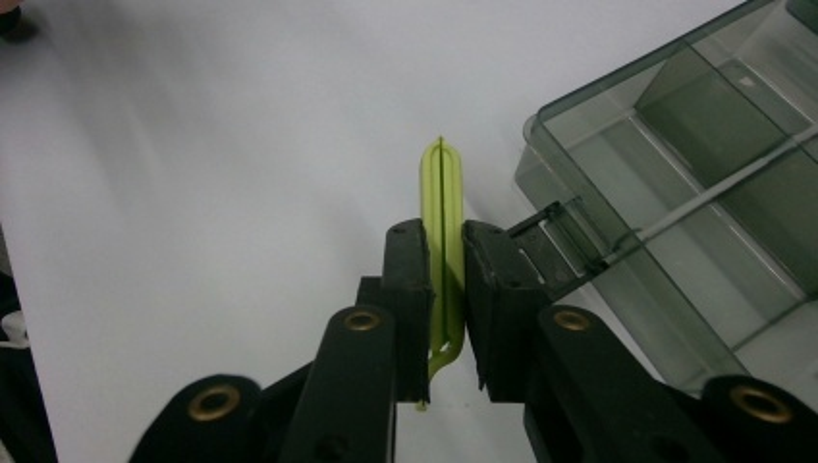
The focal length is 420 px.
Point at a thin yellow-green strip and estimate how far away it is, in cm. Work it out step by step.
Location: (442, 222)
Endpoints: (439, 137), (448, 363)
Size in the image = √((448 - 439)² + (363 - 137)²) = 226 px
Physical size ≈ 4.7 cm
Depth = focal length · physical size / size in the image = 420 · 4.7 / 226 = 8.7 cm
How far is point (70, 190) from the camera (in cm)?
17.3
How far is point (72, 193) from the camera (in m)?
0.172
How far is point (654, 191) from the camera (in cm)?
16.6
